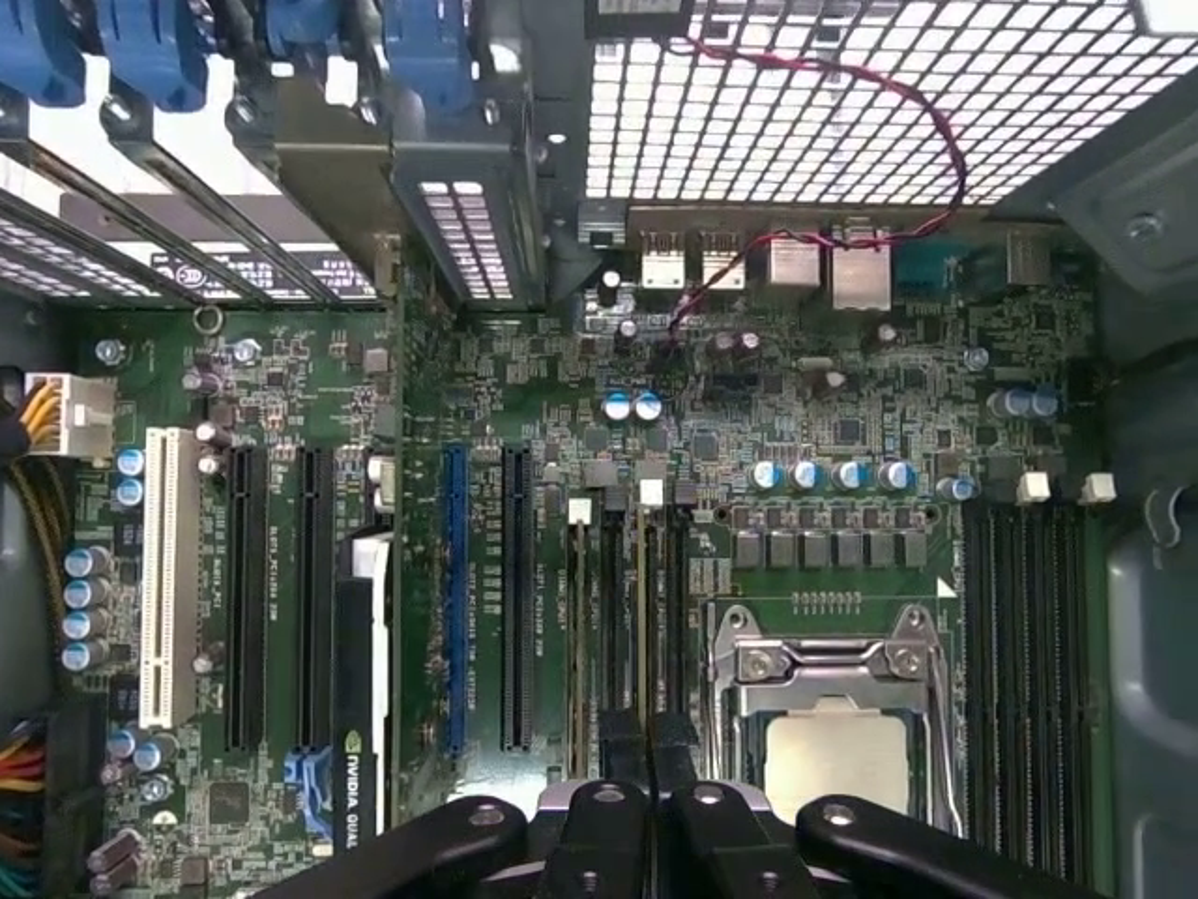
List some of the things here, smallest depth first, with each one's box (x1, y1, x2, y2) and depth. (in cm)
1. blue plastic latch: [97, 0, 208, 112], 10.9 cm
2. blue plastic latch: [384, 0, 474, 114], 11.0 cm
3. white PCI slot: [139, 427, 200, 729], 21.2 cm
4. black PCIe slot: [223, 446, 268, 751], 21.4 cm
5. blue silver capacitor: [60, 641, 109, 672], 21.4 cm
6. blue silver capacitor: [62, 609, 110, 641], 21.5 cm
7. blue silver capacitor: [64, 577, 112, 609], 21.5 cm
8. blue silver capacitor: [114, 478, 144, 508], 21.8 cm
9. blue silver capacitor: [114, 448, 146, 478], 21.9 cm
10. blue PCIe slot: [442, 444, 468, 759], 22.0 cm
11. black PCIe slot: [296, 448, 335, 749], 22.1 cm
12. black PCIe slot: [502, 444, 535, 751], 22.6 cm
13. blue silver capacitor: [878, 461, 917, 493], 22.6 cm
14. blue silver capacitor: [831, 461, 865, 491], 22.7 cm
15. blue silver capacitor: [790, 461, 822, 491], 22.7 cm
16. blue silver capacitor: [936, 476, 979, 502], 22.8 cm
17. blue silver capacitor: [986, 388, 1031, 418], 22.8 cm

